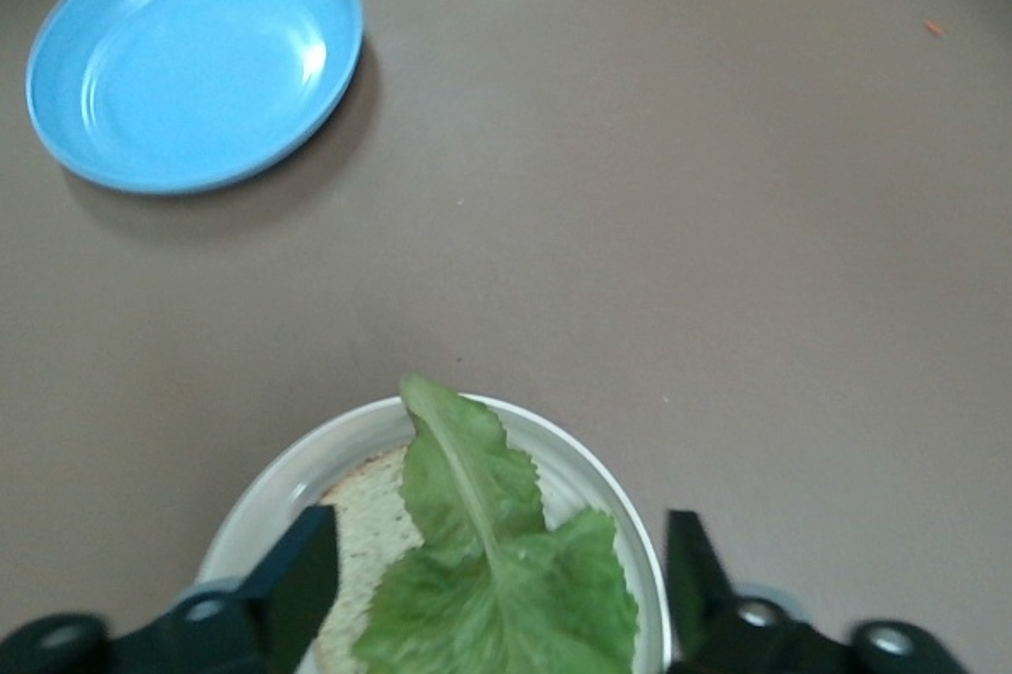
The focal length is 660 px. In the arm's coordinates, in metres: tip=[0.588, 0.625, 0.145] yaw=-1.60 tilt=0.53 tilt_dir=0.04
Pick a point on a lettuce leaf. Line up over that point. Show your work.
Lettuce leaf: pixel (506, 608)
Spot straight below the gripper: (528, 550)
Offset right in the picture ≈ -0.008 m
Offset up in the picture ≈ -0.019 m
Picture right, in the arm's axes = (cos(yaw), sin(yaw)) = (cos(-1.60), sin(-1.60)) = (-0.029, -1.000)
Picture up, in the arm's axes = (-sin(yaw), cos(yaw)) = (1.000, -0.029)
Move = offset right · picture right + offset up · picture up = -0.008 · (-0.029, -1.000) + (-0.019) · (1.000, -0.029) = (-0.019, 0.009) m
Goal = tip + move = (0.588, 0.625) + (-0.019, 0.009) = (0.569, 0.634) m
Length of the move = √((-0.019)² + 0.009²) = 0.021 m
Lined up to begin with (within 0.02 m)? 0.021 ≥ 0.02, so no
